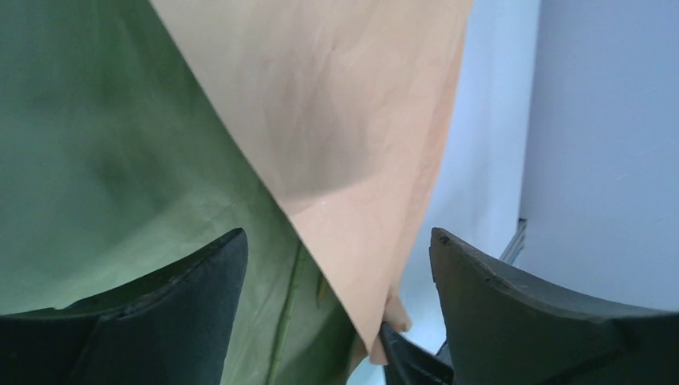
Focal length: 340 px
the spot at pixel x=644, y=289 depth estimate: 72 cm
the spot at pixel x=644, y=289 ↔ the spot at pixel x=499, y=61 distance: 62 cm
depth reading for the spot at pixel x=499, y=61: 49 cm
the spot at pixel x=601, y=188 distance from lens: 70 cm
